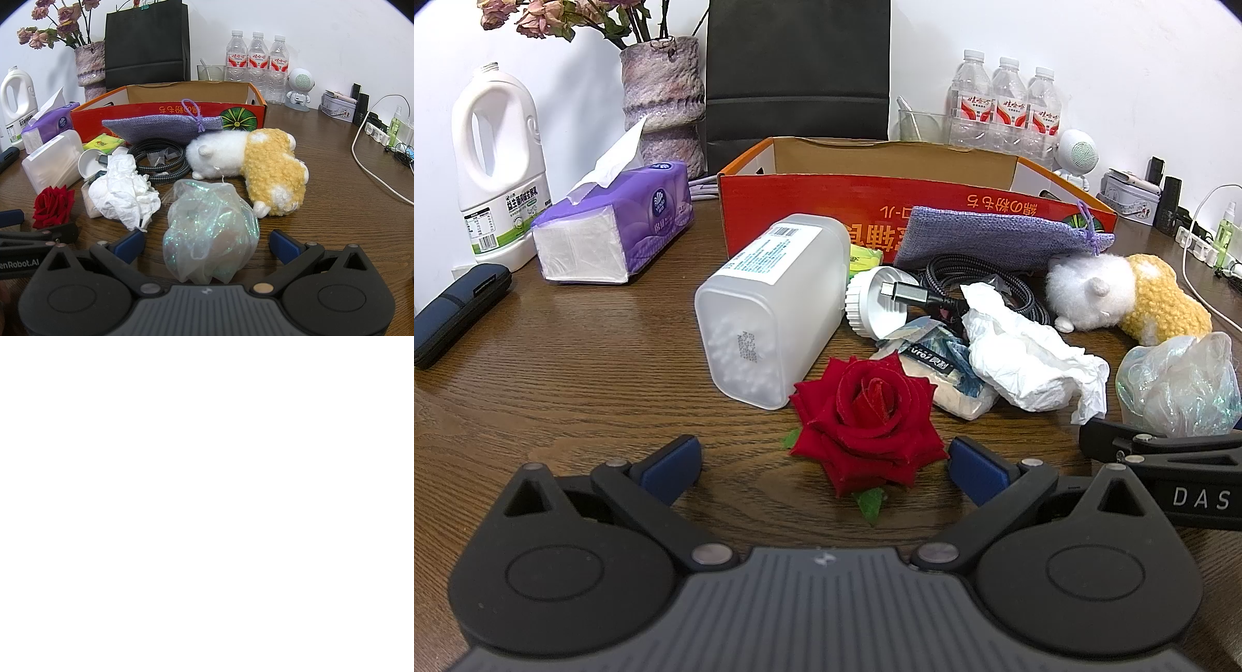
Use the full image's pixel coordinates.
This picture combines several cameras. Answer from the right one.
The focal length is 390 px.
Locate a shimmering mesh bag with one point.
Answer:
(1180, 383)

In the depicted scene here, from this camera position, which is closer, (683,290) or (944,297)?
(944,297)

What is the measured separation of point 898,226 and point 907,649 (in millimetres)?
274

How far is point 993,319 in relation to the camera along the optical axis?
0.179 meters

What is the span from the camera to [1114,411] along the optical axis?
175mm

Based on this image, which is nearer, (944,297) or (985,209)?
(944,297)

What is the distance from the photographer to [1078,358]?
0.159 meters

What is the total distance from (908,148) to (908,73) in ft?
0.683

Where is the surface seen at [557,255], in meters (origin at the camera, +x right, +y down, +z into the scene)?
(-0.226, -0.077, 0.259)

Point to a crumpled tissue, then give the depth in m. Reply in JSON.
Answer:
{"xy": [1031, 357], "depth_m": 0.164}

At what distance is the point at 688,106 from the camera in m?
0.470

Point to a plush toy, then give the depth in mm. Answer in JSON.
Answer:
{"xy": [1133, 295], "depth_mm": 211}

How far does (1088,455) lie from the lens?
0.141m

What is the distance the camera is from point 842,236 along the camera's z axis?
201 millimetres

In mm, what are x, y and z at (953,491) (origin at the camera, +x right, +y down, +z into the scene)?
(52, 60, 145)

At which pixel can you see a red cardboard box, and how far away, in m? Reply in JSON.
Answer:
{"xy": [880, 207], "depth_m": 0.266}

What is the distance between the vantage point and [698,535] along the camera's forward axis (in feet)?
0.209

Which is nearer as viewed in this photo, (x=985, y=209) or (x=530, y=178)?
(x=985, y=209)

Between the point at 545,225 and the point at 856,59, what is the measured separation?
42.8 cm

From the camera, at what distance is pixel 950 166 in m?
0.445

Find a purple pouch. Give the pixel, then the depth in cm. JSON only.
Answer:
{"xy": [989, 238], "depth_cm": 22.2}

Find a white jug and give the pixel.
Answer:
(497, 171)

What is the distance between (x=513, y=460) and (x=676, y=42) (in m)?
0.567
